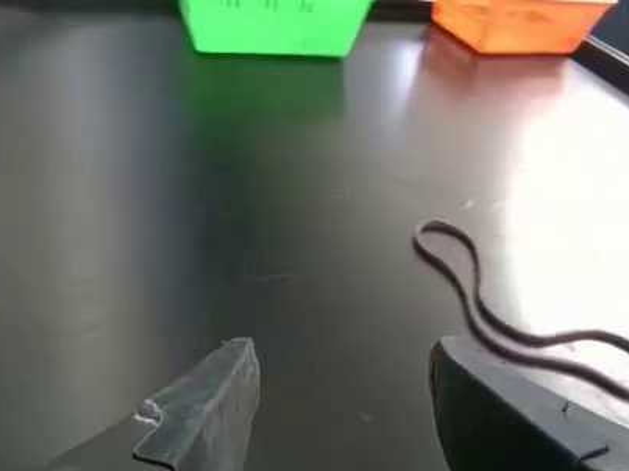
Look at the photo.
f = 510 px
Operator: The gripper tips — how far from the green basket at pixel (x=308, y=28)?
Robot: 0.367 m
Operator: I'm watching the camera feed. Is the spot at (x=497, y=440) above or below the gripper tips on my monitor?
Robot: below
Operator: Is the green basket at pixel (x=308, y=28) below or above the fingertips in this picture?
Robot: above
